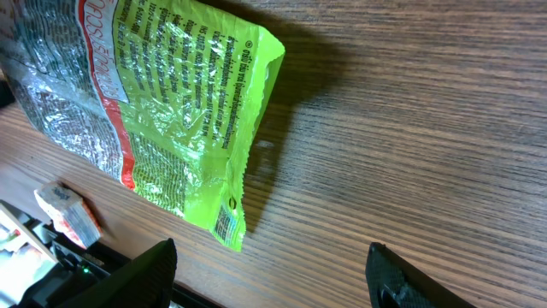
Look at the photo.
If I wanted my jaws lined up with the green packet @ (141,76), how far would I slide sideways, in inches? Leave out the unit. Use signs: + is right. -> -1.9
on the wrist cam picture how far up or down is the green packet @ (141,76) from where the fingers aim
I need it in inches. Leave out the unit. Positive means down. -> -2.1
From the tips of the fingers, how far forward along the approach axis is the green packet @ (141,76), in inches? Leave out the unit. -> 1.3
